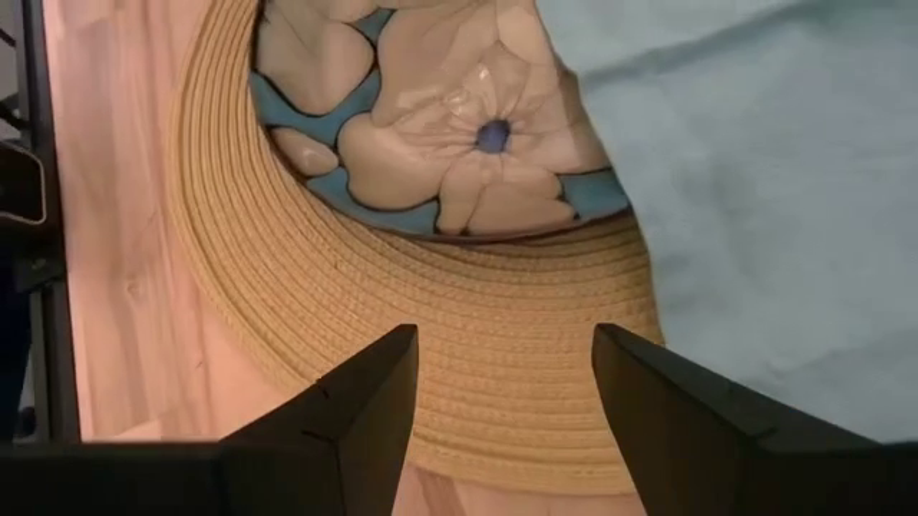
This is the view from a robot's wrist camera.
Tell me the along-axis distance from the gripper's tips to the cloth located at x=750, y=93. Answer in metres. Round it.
0.08 m.
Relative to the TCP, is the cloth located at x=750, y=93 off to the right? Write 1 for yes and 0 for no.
1
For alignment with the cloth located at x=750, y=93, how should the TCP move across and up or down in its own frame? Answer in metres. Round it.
0.09 m to the right and 0.05 m up.
